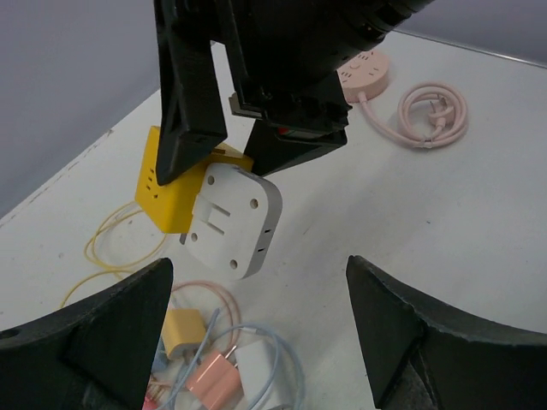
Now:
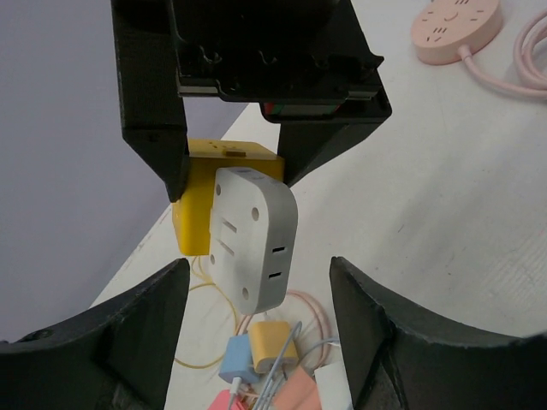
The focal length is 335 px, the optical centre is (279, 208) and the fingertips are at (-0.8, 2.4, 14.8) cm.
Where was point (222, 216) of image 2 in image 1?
[213, 202]
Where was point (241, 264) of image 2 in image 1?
[232, 241]
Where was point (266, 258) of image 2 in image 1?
[260, 237]
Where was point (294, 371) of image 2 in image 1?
[207, 354]
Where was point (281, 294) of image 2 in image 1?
[258, 266]
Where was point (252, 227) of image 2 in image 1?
[249, 213]
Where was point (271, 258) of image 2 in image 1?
[262, 237]
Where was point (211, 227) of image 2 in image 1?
[194, 209]
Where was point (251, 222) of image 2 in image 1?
[248, 210]
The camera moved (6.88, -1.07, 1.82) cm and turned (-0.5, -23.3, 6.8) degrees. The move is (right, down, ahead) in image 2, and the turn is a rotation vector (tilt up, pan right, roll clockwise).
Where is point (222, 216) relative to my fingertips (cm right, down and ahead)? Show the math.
Same point in image 1: (213, 202)
Lens distortion: small
With the camera's turn undone = (213, 202) rotated by (0.5, 23.3, -6.8) degrees = (350, 199)
Parallax in x = 350 - 222 = 128 px
Pixels from centre = 350 - 279 = 71 px
Depth = (focal length · move right - pixels from centre · move ahead) / parallax = (335 · 6.88 - 71 · 1.82) / 128 = (2304.8 - 129.22) / 128 = 2175.58 / 128 = 17.0 cm
Right of the camera = (x - centre x) · depth / focal length = (222 - 279) · 17.0 / 335 = -2.9 cm
Down from the camera = (y - centre y) · depth / focal length = (216 - 208) · 17.0 / 335 = 0.4 cm
From the fingertips = (right, down, depth) - fingertips = (-2.9, 0.4, 17.0) - (-0.8, 2.4, 14.8) = (-2.1, -2.0, 2.2) cm
If I closed now, would that point be between the fingertips? no
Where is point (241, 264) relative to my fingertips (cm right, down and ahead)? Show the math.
Same point in image 1: (232, 241)
Lens distortion: small
With the camera's turn undone = (232, 241) rotated by (0.5, 23.3, -6.8) degrees = (375, 236)
Parallax in x = 375 - 241 = 134 px
Pixels from centre = 375 - 279 = 96 px
Depth = (focal length · move right - pixels from centre · move ahead) / parallax = (335 · 6.88 - 96 · 1.82) / 134 = (2304.8 - 174.72) / 134 = 2130.08 / 134 = 15.9 cm
Right of the camera = (x - centre x) · depth / focal length = (241 - 279) · 15.9 / 335 = -1.8 cm
Down from the camera = (y - centre y) · depth / focal length = (264 - 208) · 15.9 / 335 = 2.7 cm
From the fingertips = (right, down, depth) - fingertips = (-1.8, 2.7, 15.9) - (-0.8, 2.4, 14.8) = (-1.0, 0.3, 1.1) cm
If I closed now, would that point be between the fingertips? maybe
